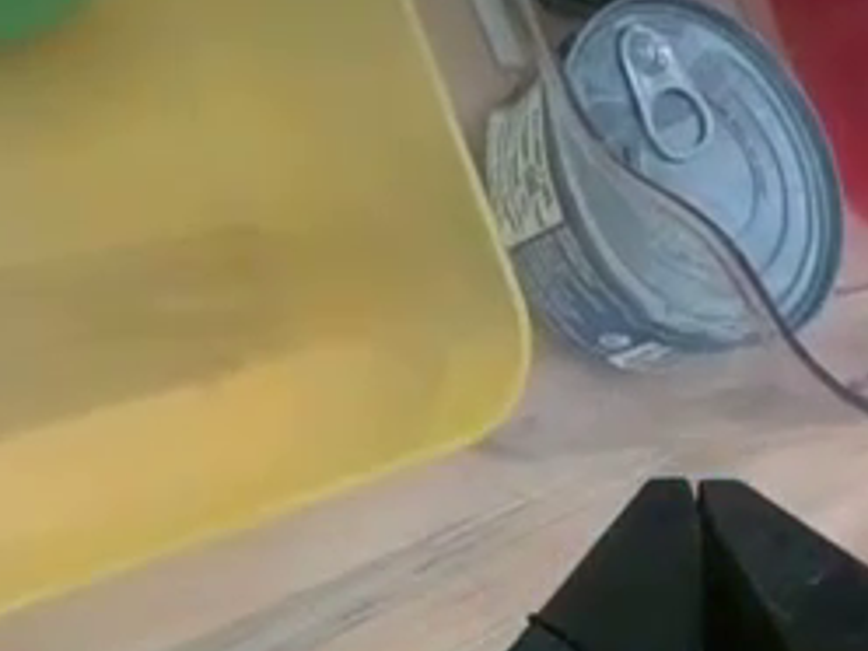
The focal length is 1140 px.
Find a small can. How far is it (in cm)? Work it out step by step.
Position in the image: (691, 106)
Endpoints: (608, 8), (715, 348)
Size in pixels = √((715 - 608)² + (348 - 8)²) = 356 px
True size ≈ 8.1 cm
Depth = focal length × true size / size in pixels = 1140 × 8.1 / 356 = 25.9 cm
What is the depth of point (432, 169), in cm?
19.0
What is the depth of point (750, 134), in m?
0.278
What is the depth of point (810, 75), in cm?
34.4
